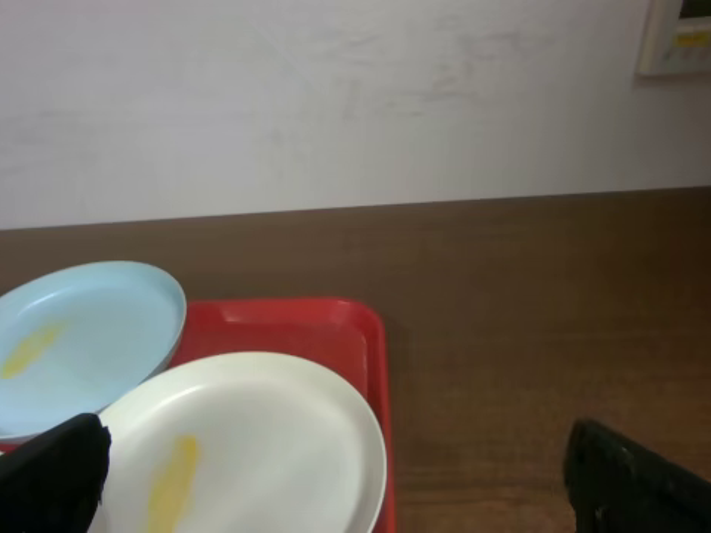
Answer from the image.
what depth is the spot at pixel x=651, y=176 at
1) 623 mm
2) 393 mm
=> 1
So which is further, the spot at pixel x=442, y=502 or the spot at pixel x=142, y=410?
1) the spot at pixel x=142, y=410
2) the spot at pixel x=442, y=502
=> 1
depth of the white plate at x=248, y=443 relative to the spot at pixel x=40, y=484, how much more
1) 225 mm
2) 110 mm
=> 1
